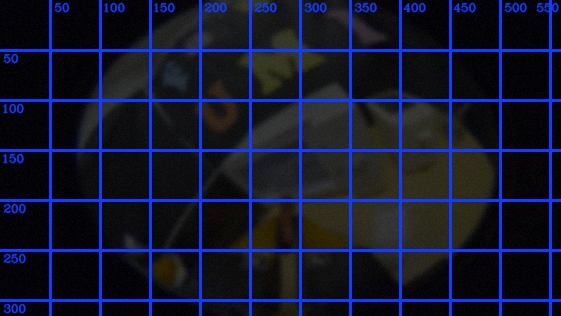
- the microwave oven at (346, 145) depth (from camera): 20.4 centimeters
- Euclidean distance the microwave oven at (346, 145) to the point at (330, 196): 22.2 centimeters
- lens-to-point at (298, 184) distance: 43.3 centimeters
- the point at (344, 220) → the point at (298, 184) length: 19.4 centimeters
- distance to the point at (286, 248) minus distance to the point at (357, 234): -13.3 centimeters
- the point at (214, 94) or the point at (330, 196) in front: the point at (330, 196)
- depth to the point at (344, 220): 28.1 centimeters
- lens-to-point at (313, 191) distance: 37.0 centimeters
